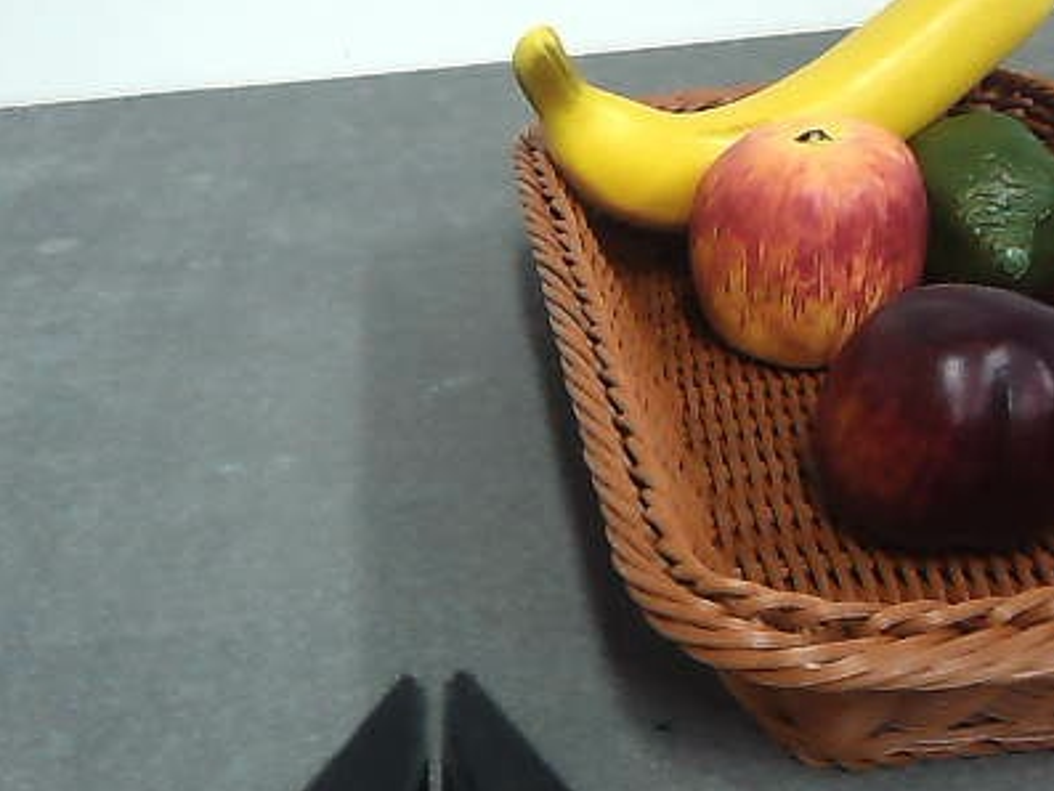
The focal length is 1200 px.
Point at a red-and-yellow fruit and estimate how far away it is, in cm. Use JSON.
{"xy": [808, 226], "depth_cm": 34.1}
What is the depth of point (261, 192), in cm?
57.1
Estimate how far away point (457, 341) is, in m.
0.432
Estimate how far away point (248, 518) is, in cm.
35.1
